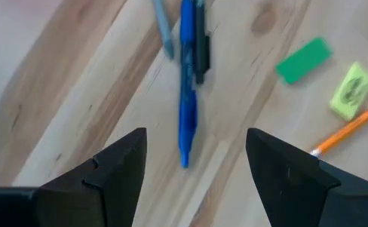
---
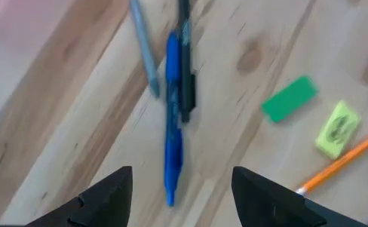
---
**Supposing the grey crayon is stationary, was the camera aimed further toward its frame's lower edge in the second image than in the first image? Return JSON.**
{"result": "no"}

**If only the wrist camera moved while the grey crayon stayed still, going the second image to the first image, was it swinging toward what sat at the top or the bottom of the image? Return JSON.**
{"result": "the bottom"}

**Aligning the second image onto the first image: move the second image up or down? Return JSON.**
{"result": "up"}

